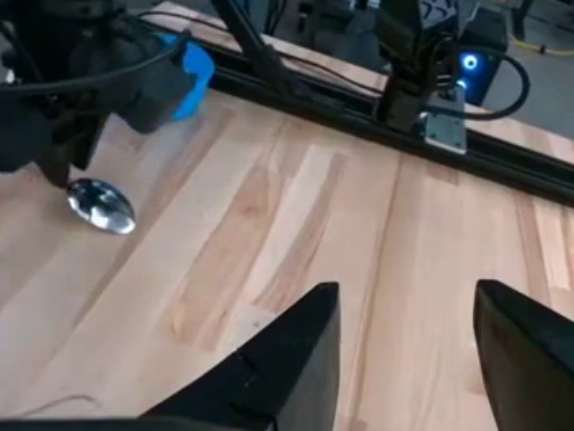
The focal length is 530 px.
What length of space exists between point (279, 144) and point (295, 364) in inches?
19.94

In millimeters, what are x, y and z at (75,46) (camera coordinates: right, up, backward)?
(-127, 103, -349)

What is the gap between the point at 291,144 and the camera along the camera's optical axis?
57.2cm

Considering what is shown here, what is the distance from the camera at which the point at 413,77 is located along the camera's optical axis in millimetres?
553

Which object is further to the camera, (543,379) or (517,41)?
(517,41)

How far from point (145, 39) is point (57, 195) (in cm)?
15.6

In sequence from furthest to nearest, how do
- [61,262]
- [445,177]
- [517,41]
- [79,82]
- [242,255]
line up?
[517,41], [445,177], [242,255], [61,262], [79,82]

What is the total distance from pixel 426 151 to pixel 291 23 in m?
2.353

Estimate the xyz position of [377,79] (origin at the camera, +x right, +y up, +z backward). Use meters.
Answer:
(0.125, 0.187, -0.722)

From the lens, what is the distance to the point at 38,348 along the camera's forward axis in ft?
1.151

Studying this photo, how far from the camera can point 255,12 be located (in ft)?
5.606

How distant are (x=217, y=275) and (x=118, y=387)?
11.1cm

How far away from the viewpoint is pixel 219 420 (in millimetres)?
58

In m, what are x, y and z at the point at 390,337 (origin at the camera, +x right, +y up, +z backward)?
(0.080, -0.093, -0.401)

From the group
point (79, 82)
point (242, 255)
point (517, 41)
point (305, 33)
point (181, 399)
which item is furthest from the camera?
point (517, 41)

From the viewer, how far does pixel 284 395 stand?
63mm

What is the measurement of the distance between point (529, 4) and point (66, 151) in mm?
4807

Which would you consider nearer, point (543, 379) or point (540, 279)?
point (543, 379)

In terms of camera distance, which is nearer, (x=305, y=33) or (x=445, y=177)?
(x=445, y=177)

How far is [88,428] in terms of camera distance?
0.123 feet

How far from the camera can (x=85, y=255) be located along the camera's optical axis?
412 mm

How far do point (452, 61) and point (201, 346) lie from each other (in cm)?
37.6

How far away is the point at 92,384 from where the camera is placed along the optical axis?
33.8 centimetres
